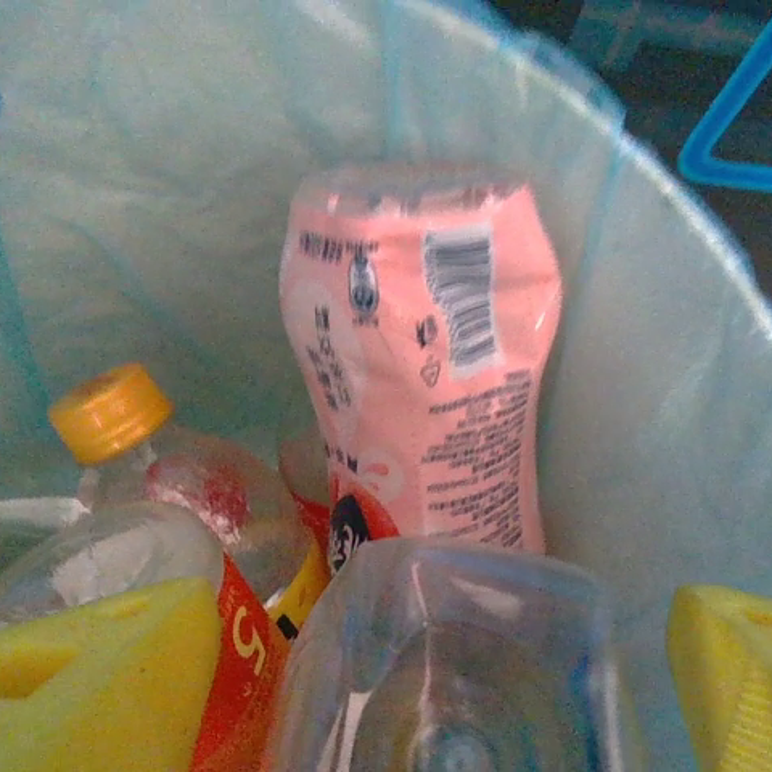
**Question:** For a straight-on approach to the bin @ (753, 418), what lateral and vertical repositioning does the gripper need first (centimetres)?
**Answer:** Right by 6.1 centimetres, up by 1.1 centimetres

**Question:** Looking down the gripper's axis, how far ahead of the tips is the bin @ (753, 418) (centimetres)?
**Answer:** 4.0 centimetres

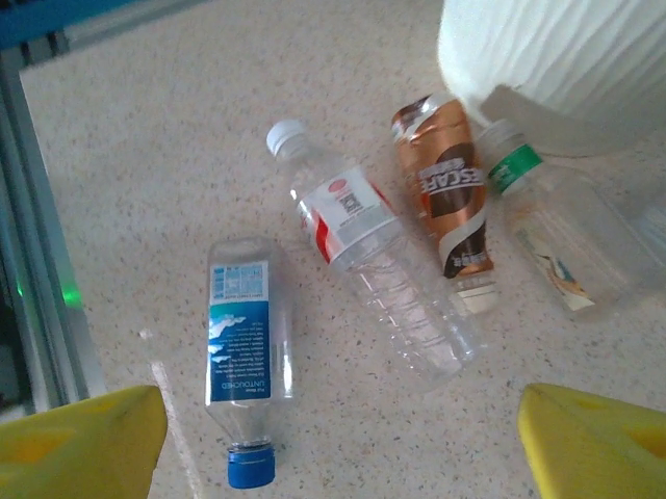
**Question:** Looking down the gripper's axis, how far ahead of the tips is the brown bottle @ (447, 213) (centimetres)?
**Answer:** 20.5 centimetres

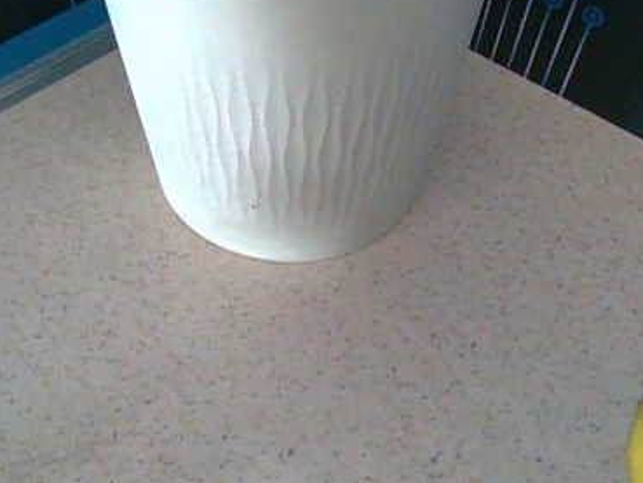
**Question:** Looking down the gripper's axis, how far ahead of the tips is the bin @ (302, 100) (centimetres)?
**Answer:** 27.6 centimetres

